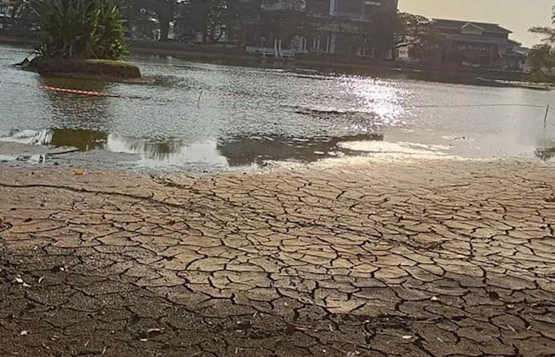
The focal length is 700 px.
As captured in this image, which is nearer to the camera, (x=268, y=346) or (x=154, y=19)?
(x=268, y=346)

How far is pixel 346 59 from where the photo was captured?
64364 millimetres

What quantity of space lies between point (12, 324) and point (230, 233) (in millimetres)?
2123

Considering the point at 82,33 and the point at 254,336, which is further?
the point at 82,33

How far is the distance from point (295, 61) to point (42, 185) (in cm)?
5226

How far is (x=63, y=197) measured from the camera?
597 cm

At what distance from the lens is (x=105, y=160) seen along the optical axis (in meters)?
8.30

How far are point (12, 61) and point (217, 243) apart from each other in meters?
23.8

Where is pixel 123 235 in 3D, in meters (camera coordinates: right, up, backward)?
(-1.10, -0.41, -4.98)

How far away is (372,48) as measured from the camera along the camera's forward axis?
7028 centimetres

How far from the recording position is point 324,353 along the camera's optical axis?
10.9ft

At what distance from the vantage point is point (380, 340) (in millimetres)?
3504

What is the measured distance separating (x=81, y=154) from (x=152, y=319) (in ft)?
17.9

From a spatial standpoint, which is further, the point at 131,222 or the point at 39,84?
the point at 39,84

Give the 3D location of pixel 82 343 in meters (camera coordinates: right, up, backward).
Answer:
(-0.90, -0.76, -3.22)

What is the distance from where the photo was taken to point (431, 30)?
67177 mm

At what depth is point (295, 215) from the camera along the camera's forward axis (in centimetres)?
599

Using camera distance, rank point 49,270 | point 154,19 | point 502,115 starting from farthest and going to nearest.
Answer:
point 154,19
point 502,115
point 49,270

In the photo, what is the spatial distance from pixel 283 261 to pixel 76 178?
307 cm

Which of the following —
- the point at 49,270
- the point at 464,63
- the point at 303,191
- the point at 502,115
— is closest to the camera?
the point at 49,270

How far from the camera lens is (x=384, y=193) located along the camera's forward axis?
7.34 m

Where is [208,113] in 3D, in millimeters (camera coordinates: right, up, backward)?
(-1465, 1363, -14692)

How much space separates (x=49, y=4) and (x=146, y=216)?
19538 mm
